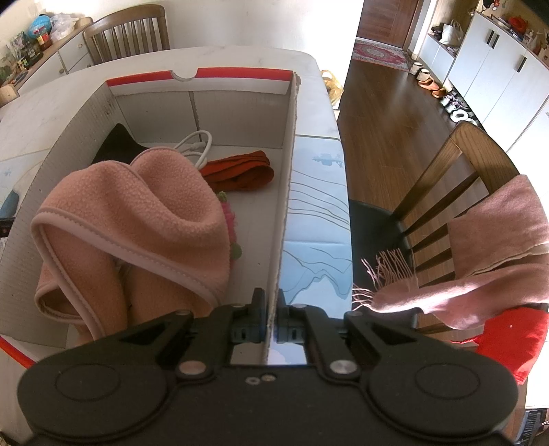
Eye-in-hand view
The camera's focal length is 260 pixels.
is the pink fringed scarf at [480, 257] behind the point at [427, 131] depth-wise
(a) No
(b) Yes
(a)

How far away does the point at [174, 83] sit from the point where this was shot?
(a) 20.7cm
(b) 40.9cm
(a)

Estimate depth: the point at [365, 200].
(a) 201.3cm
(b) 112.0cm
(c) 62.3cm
(b)

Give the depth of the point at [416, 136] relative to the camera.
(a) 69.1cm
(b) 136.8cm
(b)

